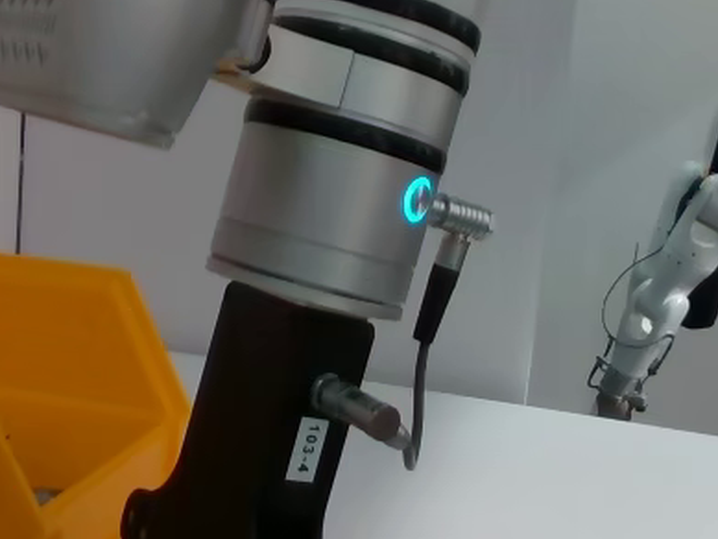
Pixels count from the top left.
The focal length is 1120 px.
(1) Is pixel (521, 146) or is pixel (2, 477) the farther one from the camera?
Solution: pixel (521, 146)
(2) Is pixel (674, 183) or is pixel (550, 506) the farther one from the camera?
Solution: pixel (674, 183)
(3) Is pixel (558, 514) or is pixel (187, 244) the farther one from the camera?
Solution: pixel (187, 244)
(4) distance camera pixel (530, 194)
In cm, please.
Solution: 78.5 centimeters
